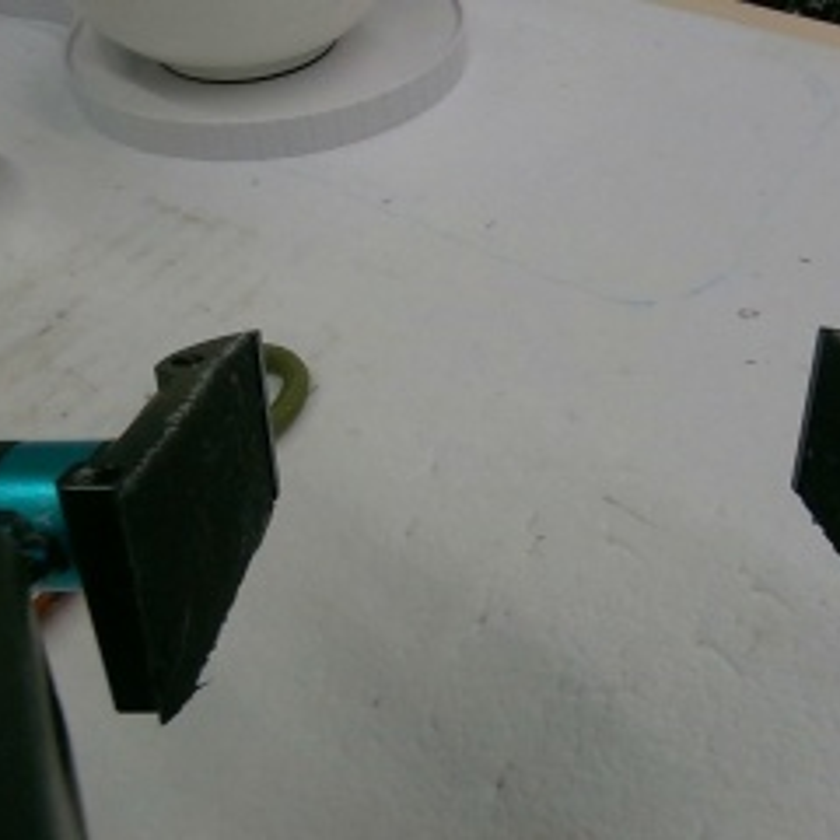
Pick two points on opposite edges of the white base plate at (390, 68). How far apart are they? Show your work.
Actual span ≈ 14.8 cm
Edge pixels: (81, 100), (461, 69)
Span in pixels = √((461 − 81)² + (100 − 69)²) = 381 px
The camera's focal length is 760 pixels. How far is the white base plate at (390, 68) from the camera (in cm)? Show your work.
Distance from the camera = focal length × actual span / span in pixels = 760 × 14.8 / 381 = 29.5 cm
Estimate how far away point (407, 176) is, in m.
0.271
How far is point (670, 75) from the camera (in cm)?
31.8
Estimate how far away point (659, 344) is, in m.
0.215
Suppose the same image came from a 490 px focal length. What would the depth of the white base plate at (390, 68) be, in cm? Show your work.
Distance from the camera = focal length × actual span / span in pixels = 490 × 14.8 / 381 = 19.0 cm
